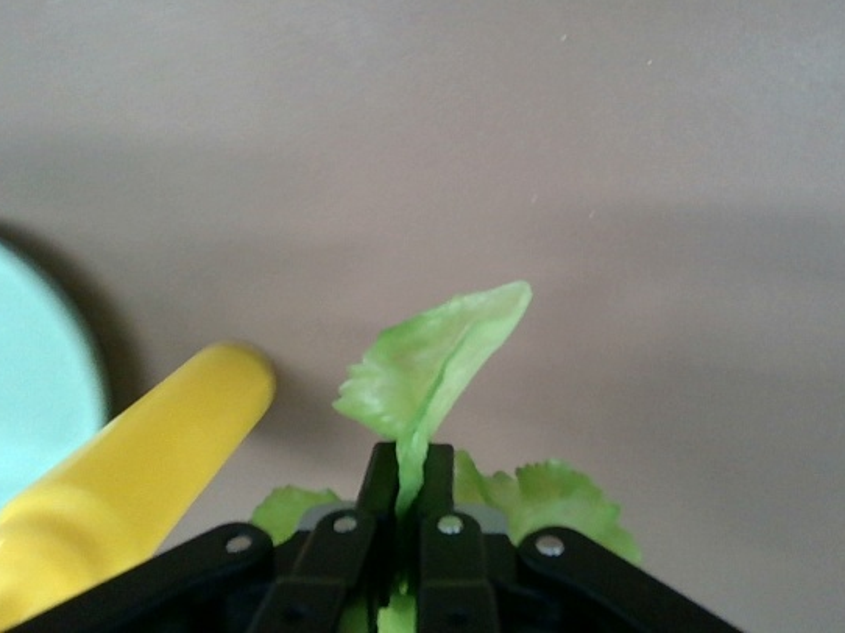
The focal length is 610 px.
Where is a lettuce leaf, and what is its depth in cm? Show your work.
Position in the image: (423, 360)
Edge pixels: (373, 346), (457, 396)
Size in pixels = sqrt((457 - 373)^2 + (396 - 346)^2) = 98 px
Actual size ≈ 2.6 cm
Depth = focal length * actual size / size in pixels = 610 * 2.6 / 98 = 16.2 cm
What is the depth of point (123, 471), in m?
0.205
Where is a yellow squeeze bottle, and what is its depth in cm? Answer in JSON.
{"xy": [100, 512], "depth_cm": 18.8}
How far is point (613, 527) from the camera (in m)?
0.176
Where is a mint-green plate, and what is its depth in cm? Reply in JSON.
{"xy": [27, 374], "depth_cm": 32.4}
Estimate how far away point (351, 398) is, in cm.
15.7
